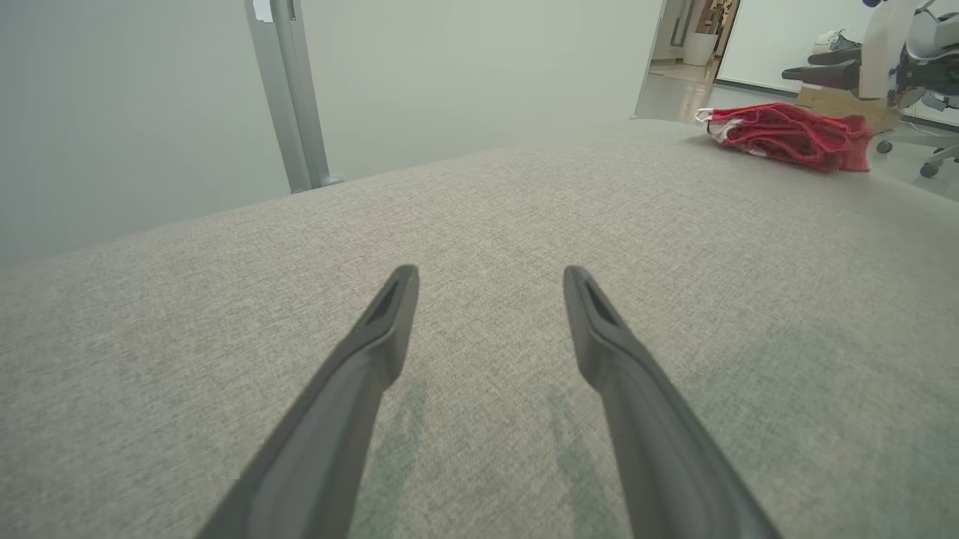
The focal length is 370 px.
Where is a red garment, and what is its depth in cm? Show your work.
Location: (774, 129)
Edge pixels: (700, 119), (867, 147)
Apparent span = √((867 - 700)² + (147 - 119)²) = 169 px
True span ≈ 17.0 cm
Depth = focal length × true span / apparent span = 370 × 17.0 / 169 = 37.2 cm
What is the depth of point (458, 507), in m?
0.096
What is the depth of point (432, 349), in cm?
13.9
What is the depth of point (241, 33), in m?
0.444
